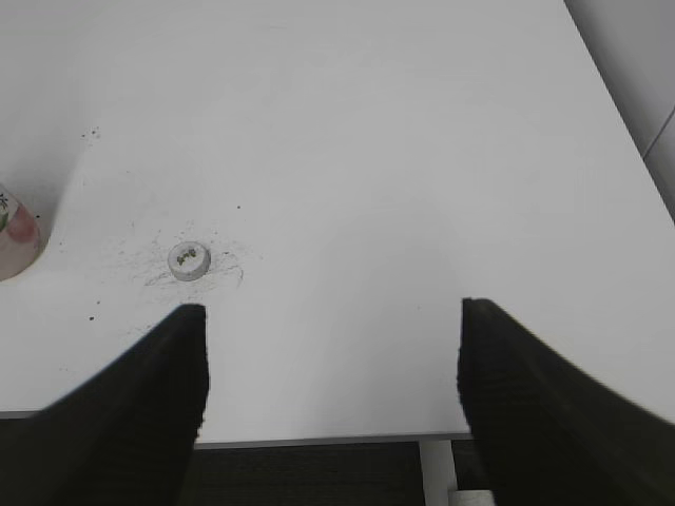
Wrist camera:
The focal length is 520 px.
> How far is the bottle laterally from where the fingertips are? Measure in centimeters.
22.5 to the left
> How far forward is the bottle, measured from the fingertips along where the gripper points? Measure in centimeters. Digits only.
25.2
